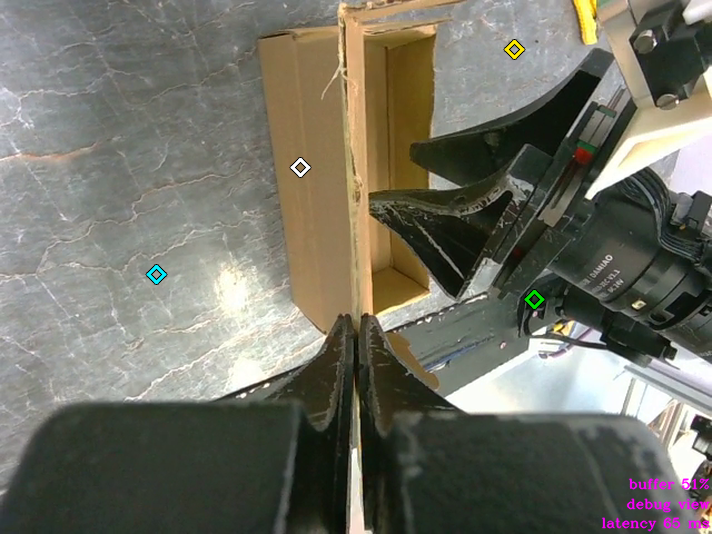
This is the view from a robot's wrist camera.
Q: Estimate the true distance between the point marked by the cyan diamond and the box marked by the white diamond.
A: About 10.8 cm.
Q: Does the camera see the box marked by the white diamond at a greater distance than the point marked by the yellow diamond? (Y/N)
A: N
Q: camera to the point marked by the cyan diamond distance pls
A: Its depth is about 25.9 cm.
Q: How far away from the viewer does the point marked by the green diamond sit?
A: It's roughly 51.7 cm from the lens.
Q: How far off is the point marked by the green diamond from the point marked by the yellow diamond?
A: It's about 27.9 cm.
